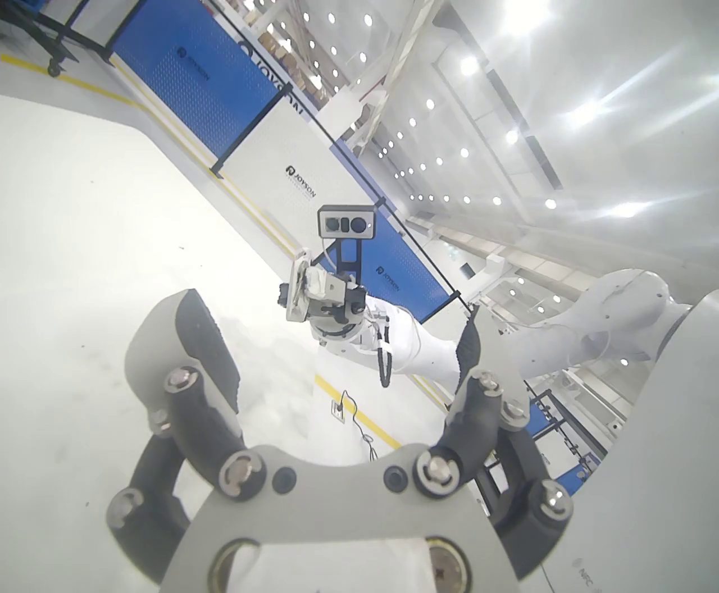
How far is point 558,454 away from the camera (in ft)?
15.458

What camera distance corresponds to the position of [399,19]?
4.942 metres

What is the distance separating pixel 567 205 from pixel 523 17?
3.266 metres

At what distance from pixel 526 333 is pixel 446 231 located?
8051mm

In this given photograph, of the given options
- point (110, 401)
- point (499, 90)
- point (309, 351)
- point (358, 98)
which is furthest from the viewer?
point (358, 98)

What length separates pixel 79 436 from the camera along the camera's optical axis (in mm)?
170

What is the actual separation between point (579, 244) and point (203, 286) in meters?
7.214

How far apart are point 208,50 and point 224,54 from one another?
16.3 centimetres

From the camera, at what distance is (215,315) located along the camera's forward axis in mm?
377

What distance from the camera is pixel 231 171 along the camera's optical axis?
9.492 ft

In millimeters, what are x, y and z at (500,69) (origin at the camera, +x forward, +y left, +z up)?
(4229, -2546, 3813)

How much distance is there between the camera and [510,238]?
22.939 ft

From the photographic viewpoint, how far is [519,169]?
17.780 ft

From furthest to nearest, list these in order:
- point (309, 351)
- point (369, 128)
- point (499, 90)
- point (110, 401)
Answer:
point (369, 128) > point (499, 90) > point (309, 351) > point (110, 401)

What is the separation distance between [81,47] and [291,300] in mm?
3731

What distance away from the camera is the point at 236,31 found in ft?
7.705

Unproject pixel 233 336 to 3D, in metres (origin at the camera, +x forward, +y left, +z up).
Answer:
(0.380, 0.164, -0.056)

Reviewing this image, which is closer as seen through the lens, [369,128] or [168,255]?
[168,255]

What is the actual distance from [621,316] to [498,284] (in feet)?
24.660

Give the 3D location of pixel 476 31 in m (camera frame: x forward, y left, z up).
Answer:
(4.082, -2.091, 4.359)

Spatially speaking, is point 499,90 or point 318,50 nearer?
point 499,90

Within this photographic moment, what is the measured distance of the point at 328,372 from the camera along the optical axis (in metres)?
2.003

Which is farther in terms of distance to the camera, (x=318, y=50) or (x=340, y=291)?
(x=318, y=50)
